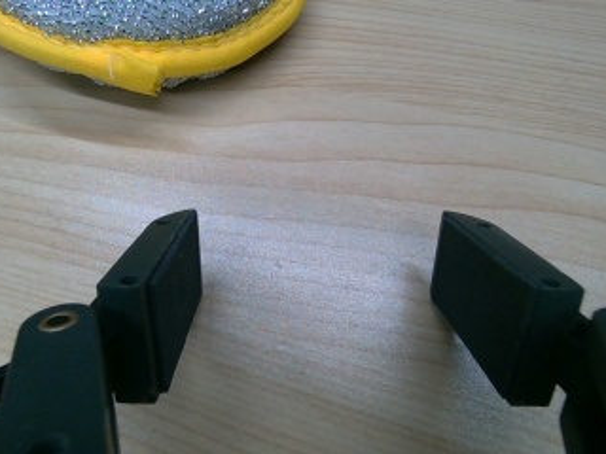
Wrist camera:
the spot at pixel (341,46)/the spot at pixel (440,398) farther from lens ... spot at pixel (341,46)
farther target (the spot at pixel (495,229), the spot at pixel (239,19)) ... spot at pixel (239,19)
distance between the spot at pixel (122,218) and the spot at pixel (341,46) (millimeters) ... 101
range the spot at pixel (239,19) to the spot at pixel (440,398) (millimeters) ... 120
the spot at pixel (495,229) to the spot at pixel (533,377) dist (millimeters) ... 29
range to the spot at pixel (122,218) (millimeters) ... 117
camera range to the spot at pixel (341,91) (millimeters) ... 144
